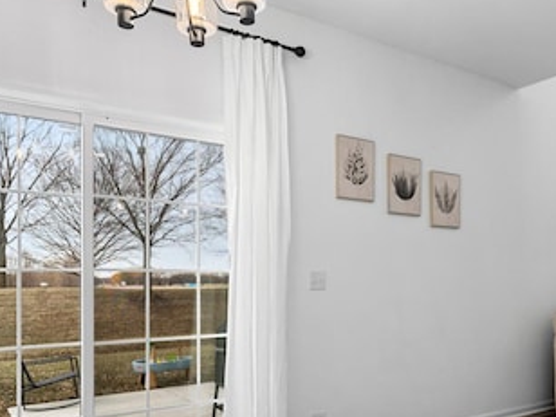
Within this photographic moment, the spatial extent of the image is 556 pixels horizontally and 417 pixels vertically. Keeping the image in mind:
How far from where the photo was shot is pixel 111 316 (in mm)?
2988

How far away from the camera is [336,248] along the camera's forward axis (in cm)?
363

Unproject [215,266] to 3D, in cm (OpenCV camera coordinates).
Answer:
(-36, 35, 332)

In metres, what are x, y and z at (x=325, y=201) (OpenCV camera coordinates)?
(0.32, -0.04, 3.62)

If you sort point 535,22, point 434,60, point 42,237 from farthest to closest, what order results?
point 434,60 → point 535,22 → point 42,237

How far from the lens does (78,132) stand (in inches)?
120

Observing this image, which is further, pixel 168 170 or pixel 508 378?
pixel 508 378

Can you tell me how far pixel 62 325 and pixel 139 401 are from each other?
59 centimetres

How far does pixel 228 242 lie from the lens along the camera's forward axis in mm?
3255

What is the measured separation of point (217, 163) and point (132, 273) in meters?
0.83

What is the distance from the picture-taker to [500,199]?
454 cm

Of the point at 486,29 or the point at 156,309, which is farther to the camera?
the point at 486,29

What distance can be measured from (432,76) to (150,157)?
7.40ft

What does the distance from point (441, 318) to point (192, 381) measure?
1.95 m

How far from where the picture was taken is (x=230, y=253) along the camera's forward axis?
3.13 m

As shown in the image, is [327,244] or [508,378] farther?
[508,378]

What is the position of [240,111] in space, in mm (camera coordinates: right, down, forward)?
(-195, -539, 3259)

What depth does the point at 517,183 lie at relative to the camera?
467 cm

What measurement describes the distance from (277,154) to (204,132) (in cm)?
43

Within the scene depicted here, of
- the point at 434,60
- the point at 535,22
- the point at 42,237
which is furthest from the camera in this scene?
the point at 434,60

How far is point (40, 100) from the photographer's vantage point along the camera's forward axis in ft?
9.52

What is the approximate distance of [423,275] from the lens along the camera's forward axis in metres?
4.01

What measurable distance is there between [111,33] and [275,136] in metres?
1.00
